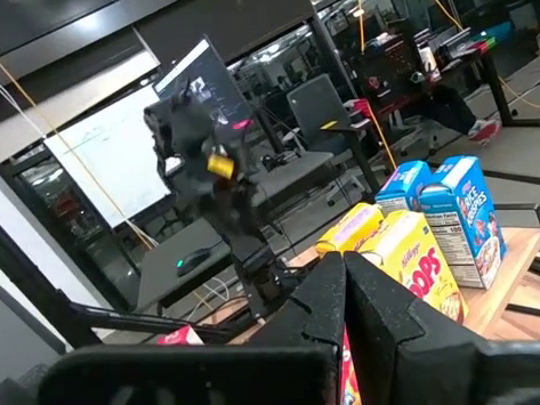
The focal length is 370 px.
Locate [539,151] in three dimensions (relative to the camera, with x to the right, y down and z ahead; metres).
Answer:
(1.951, -0.373, 2.470)

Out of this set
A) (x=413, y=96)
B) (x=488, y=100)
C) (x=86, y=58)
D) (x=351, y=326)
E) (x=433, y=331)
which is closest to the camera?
(x=433, y=331)

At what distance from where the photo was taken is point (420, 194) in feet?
1.16

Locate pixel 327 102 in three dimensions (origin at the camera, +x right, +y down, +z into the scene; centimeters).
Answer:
(53.6, -93.3, 340.5)

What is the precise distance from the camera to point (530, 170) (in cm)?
232.4

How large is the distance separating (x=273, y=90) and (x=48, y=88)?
192.3cm

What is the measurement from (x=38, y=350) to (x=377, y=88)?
2.31 m

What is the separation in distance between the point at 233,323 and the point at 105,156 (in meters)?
2.86

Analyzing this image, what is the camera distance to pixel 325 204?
3515mm

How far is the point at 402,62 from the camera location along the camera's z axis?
93.86 inches

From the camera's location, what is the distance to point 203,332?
2.700ft

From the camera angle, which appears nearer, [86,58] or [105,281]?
[86,58]

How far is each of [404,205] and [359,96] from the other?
2.71 meters

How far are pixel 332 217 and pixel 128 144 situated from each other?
187.0cm

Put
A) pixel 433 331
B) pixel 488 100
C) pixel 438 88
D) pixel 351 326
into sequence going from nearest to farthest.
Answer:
pixel 433 331 < pixel 351 326 < pixel 438 88 < pixel 488 100

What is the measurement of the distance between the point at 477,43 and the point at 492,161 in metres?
0.90

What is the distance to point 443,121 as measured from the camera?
2.98 m

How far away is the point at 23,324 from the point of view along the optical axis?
1.71m

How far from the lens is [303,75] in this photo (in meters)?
3.67

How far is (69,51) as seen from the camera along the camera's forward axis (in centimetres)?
325.1

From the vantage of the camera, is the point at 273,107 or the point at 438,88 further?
the point at 273,107

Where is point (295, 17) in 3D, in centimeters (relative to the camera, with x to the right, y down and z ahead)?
(24.8, -178.5, 355.7)

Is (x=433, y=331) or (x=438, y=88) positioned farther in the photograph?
(x=438, y=88)
